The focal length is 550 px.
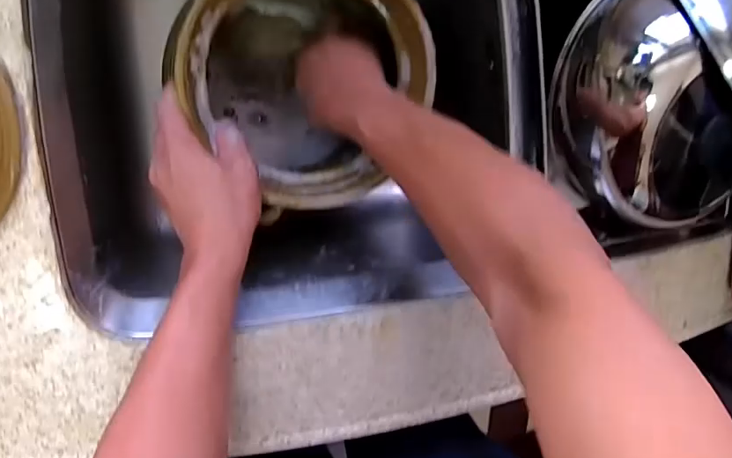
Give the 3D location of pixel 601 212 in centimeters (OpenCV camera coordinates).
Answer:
(24.2, -1.5, 52.1)

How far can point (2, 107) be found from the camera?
290 mm

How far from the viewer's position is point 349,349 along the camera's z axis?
42.4 centimetres

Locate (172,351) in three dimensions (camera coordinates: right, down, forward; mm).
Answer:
(-122, 80, 330)

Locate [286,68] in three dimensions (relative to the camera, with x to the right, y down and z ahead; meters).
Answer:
(-0.082, -0.172, 0.559)

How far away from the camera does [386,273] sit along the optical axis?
0.469 meters

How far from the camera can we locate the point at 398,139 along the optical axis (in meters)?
0.367

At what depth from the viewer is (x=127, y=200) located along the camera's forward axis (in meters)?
0.510

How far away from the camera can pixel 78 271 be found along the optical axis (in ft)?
1.217

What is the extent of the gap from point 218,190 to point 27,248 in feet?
0.483

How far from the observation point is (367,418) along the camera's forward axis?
447 millimetres

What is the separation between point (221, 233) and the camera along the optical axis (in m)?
0.371

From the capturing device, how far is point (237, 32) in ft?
1.752
